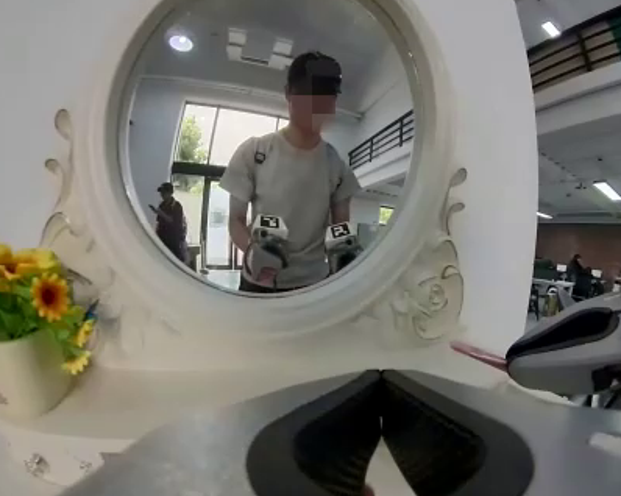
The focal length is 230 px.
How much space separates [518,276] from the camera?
0.430 m

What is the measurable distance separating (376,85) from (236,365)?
1.564 ft

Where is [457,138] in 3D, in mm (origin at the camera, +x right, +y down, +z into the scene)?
(258, -210, 353)

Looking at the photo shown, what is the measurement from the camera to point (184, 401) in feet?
0.789

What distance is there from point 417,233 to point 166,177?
1.159ft

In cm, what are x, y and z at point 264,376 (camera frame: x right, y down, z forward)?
(-6.8, 16.9, 30.1)

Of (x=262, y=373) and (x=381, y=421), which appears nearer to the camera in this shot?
(x=381, y=421)

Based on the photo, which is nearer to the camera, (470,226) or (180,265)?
(180,265)

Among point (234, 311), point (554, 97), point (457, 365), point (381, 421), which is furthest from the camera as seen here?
point (554, 97)

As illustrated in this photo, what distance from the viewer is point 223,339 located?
29.4cm

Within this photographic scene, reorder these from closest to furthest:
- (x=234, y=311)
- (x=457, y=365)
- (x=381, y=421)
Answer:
1. (x=381, y=421)
2. (x=234, y=311)
3. (x=457, y=365)

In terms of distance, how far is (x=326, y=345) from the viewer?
0.323m

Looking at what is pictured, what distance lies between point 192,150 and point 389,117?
11.71 inches

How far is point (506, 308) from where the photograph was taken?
0.419 m

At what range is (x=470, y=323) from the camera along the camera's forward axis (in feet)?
1.244

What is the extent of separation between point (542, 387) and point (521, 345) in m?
0.041

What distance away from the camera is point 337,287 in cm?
31.4

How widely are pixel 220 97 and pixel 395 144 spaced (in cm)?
27.1

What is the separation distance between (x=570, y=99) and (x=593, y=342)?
3359 millimetres

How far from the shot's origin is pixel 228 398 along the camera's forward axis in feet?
0.825

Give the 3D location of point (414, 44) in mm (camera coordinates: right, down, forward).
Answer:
(158, -372, 319)

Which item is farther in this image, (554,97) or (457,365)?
(554,97)

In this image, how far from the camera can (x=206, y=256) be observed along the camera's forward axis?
309mm
